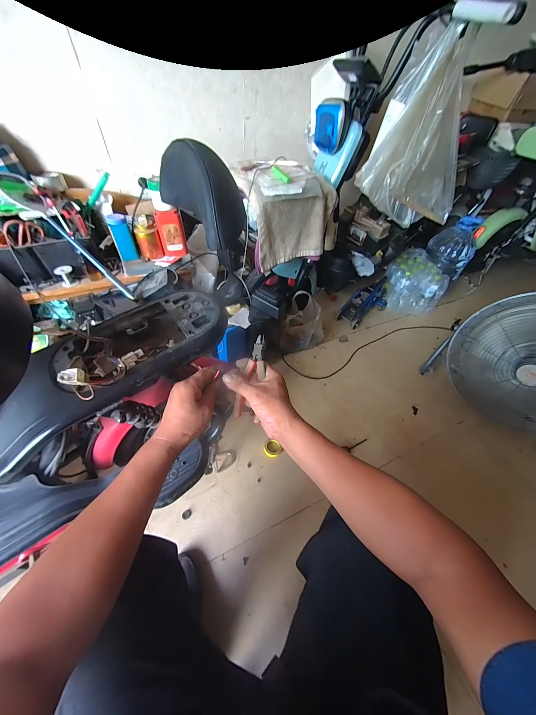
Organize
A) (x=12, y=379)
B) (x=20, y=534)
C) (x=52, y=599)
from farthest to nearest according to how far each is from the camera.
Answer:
(x=20, y=534) → (x=12, y=379) → (x=52, y=599)

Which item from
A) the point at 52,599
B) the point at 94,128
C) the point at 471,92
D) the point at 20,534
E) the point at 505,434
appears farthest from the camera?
the point at 471,92

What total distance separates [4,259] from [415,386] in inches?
59.92

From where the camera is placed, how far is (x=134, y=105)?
850mm

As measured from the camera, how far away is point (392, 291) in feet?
4.675

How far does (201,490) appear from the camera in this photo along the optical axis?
817 mm

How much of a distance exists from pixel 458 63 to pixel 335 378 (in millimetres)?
974

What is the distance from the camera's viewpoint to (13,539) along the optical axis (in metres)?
0.448

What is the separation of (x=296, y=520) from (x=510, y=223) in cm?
188.3

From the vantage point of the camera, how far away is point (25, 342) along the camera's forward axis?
304mm

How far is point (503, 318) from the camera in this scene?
855 mm

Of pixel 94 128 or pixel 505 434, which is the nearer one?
pixel 94 128

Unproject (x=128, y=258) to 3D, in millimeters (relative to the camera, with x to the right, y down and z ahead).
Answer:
(-483, -345, 890)

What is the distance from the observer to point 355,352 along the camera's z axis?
1.245m

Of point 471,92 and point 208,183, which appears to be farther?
point 471,92

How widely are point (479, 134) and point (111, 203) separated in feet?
5.404

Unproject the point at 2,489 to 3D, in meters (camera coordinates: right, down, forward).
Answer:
(-0.493, 0.244, 0.476)

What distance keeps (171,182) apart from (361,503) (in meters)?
0.524

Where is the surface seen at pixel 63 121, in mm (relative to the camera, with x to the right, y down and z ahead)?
(-649, -748, 813)

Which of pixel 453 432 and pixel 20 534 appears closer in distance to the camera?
pixel 20 534

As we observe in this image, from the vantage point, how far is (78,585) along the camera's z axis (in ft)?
0.838

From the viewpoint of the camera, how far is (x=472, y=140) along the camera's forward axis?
122.0 cm

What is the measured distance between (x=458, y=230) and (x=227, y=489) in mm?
1622
